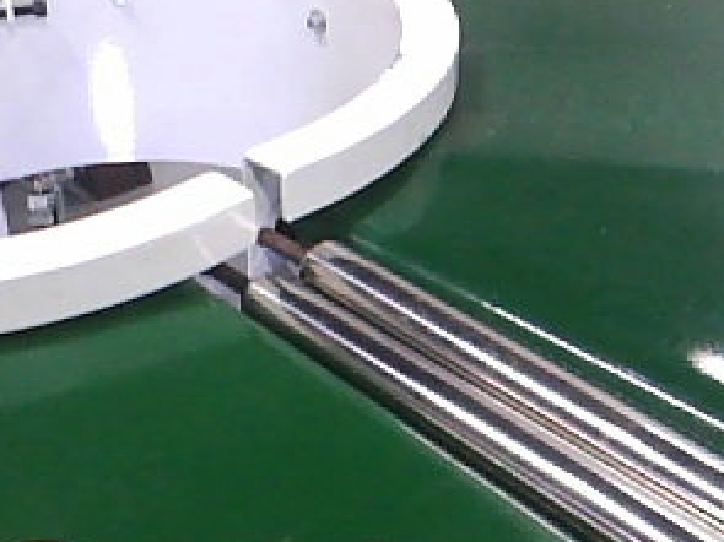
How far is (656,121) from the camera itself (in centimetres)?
82.1

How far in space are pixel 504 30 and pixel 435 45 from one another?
0.525 ft

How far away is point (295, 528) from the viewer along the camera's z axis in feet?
1.631

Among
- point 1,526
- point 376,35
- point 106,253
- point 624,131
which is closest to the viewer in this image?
point 1,526

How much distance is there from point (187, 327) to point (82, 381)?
6.5cm

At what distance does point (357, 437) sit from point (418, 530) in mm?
64

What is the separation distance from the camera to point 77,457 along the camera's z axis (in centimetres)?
53.4

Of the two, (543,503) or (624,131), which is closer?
(543,503)

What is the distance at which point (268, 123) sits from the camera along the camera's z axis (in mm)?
1079

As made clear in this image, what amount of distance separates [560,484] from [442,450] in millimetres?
60

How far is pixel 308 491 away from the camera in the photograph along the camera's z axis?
51.7 centimetres

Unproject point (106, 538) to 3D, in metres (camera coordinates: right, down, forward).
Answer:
(-0.105, 0.111, 0.493)

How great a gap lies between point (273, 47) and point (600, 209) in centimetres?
42.8

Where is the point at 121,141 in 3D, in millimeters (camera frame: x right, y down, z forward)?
(-223, -121, 1128)

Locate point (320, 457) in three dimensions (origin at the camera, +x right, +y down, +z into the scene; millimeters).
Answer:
(-18, 83, 535)

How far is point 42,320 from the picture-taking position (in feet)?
1.997

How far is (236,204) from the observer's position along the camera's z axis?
2.137ft

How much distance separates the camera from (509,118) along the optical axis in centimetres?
82.9

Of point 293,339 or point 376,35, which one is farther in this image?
point 376,35

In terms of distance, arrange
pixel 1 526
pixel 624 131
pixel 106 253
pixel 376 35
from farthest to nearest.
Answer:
pixel 376 35 → pixel 624 131 → pixel 106 253 → pixel 1 526

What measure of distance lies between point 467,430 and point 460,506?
0.052 meters

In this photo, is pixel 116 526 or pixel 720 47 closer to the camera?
pixel 116 526

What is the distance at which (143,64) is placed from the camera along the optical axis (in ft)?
3.625
